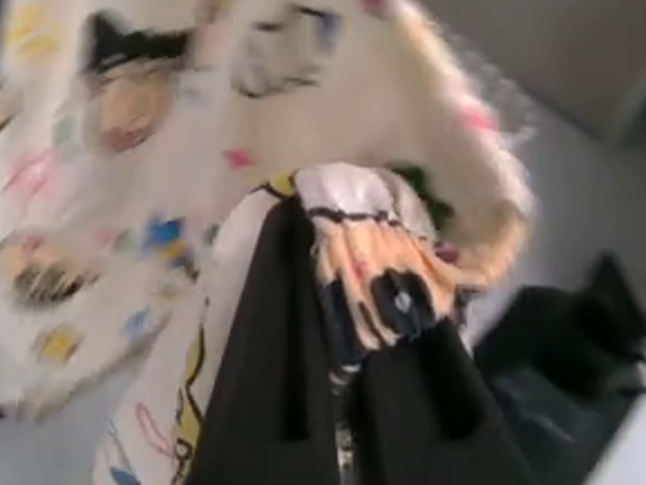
- the surface at (613,173) camera distance (meters): 1.6
- the surface at (629,79) camera distance (meters): 1.6
- the surface at (635,74) camera distance (meters): 1.6
- the surface at (584,345) camera distance (meters): 0.7
